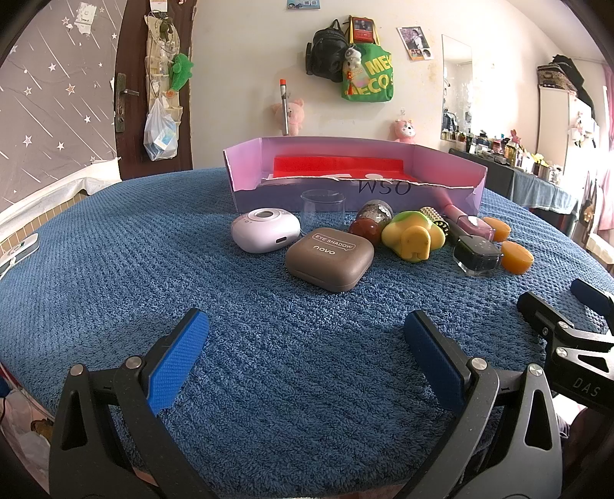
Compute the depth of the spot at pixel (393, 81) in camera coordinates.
I'd estimate 120.6 cm.
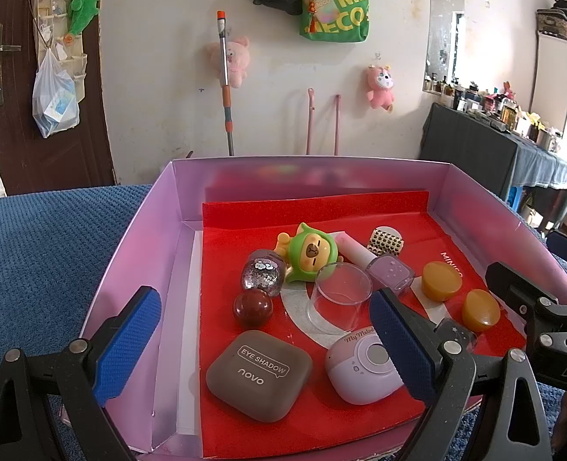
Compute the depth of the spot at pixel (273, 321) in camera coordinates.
I'd estimate 17.8 cm.
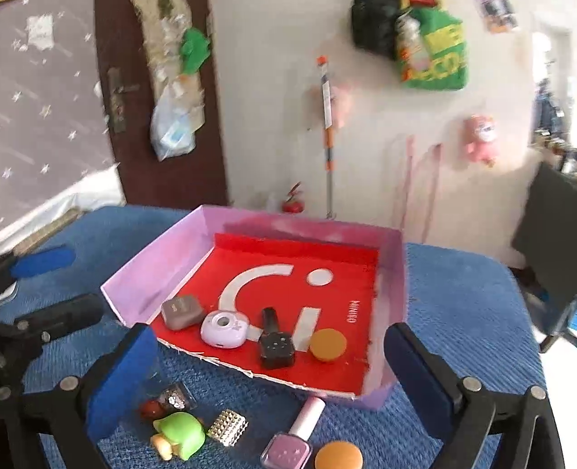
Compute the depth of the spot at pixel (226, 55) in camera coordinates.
I'd estimate 129.7 cm.
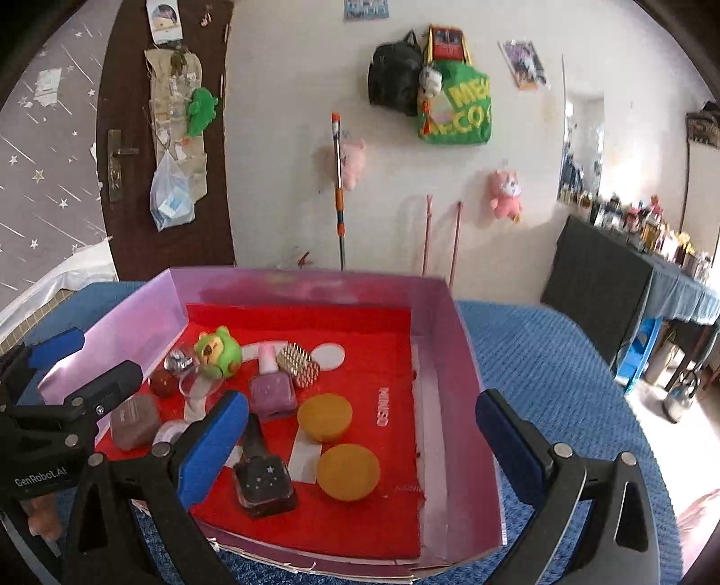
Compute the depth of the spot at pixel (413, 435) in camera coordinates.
I'd estimate 17.8 cm.
